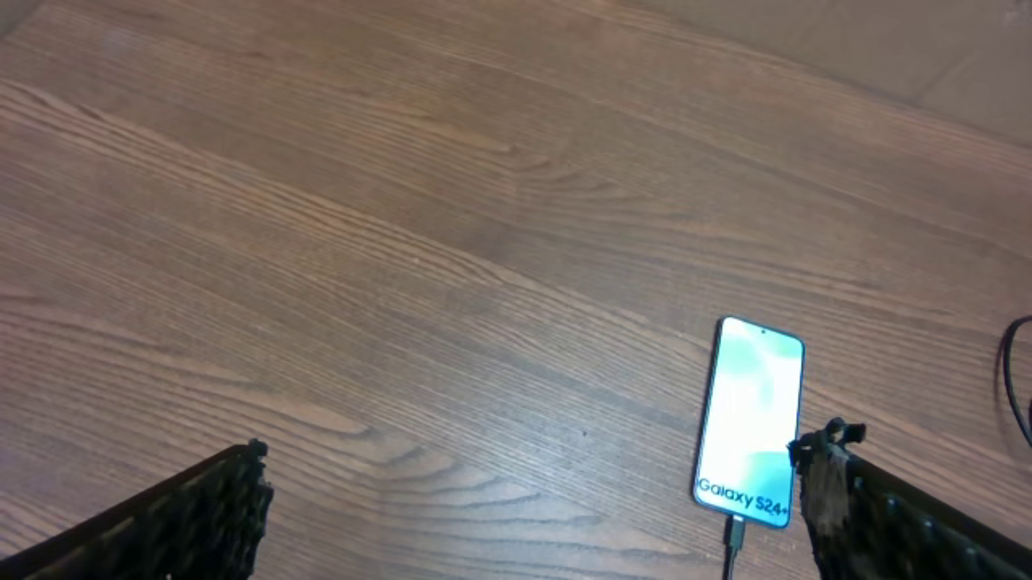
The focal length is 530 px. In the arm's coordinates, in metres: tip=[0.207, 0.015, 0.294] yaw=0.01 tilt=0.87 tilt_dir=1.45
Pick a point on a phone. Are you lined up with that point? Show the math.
Phone: pixel (750, 427)
Going straight down, the gripper lands at: (450, 503)
Gap right in the picture ≈ 0.234 m
Gap up in the picture ≈ 0.058 m
Picture right, in the arm's axes = (cos(yaw), sin(yaw)) = (cos(0.01), sin(0.01)) = (1.000, 0.010)
Picture up, in the arm's axes = (-sin(yaw), cos(yaw)) = (-0.010, 1.000)
Move = gap right × picture right + gap up × picture up = 0.234 × (1.000, 0.010) + 0.058 × (-0.010, 1.000) = (0.233, 0.060) m
Target = tip + move = (0.207, 0.015) + (0.233, 0.060) = (0.440, 0.075) m
Distance to move = √(0.233² + 0.060²) = 0.241 m
Lined up (within 0.02 m)? 0.241 ≥ 0.02, so no
